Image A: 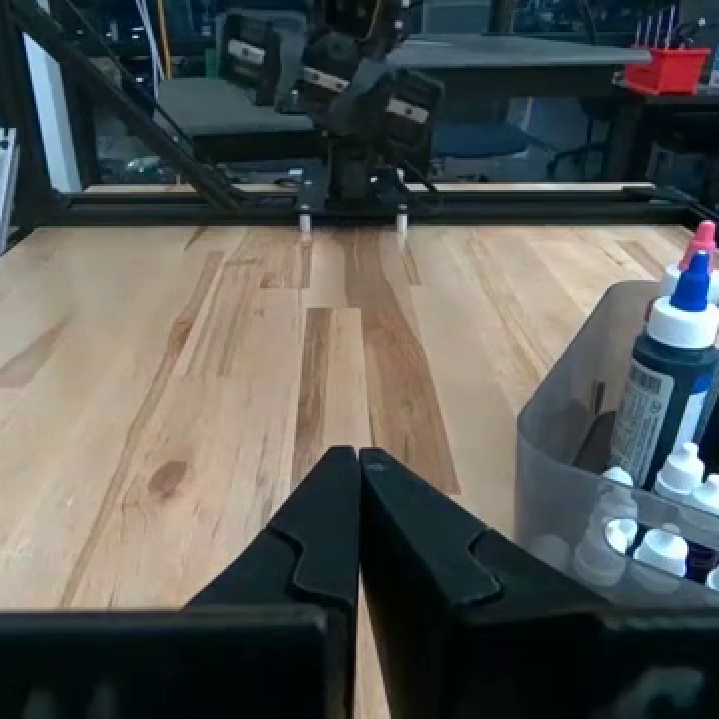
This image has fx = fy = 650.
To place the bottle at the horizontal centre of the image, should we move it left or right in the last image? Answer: left
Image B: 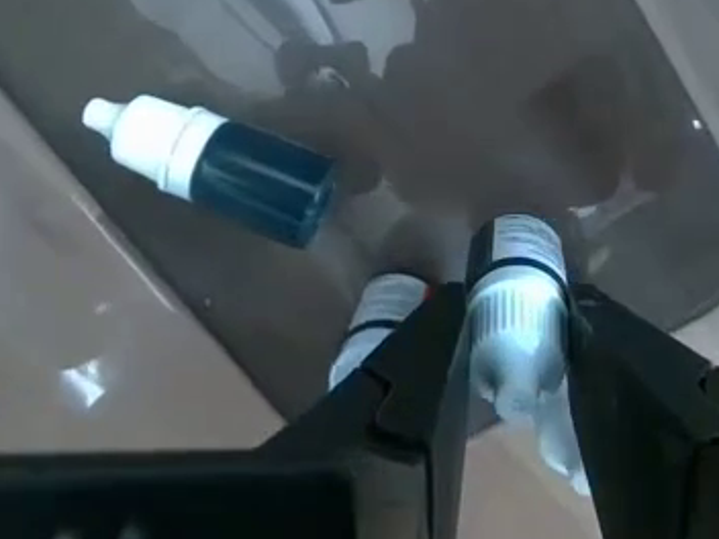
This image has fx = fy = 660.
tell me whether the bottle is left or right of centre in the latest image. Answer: left
